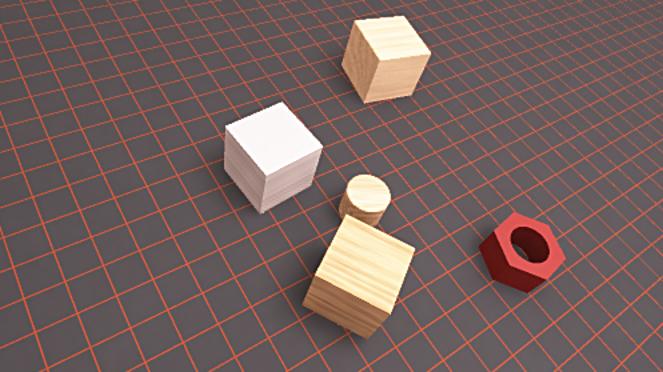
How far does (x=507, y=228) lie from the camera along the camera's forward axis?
28.0 centimetres

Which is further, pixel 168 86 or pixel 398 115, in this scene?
pixel 398 115

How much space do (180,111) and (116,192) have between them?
7.2 centimetres

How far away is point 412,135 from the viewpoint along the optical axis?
33.7cm

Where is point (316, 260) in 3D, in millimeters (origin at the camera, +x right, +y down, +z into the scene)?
(-8, 42, 264)

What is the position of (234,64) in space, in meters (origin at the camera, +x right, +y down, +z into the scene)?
(-0.071, -0.089, 0.340)

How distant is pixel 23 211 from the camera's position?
0.244 m

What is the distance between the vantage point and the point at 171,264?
0.802 feet

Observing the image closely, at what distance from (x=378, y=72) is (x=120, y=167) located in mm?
177

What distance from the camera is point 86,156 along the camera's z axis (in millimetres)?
270

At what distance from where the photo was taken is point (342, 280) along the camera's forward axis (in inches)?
8.57

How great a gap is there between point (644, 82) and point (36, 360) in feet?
1.683

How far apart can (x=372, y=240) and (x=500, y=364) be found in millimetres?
99

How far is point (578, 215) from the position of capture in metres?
0.326

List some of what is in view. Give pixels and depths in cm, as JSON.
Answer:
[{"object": "block", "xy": [359, 278], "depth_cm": 22.0}, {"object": "nut", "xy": [531, 244], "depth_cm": 29.1}, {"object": "cylinder", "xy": [364, 199], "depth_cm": 26.8}, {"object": "cube", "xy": [384, 58], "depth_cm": 31.4}]

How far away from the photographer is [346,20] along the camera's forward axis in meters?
0.399
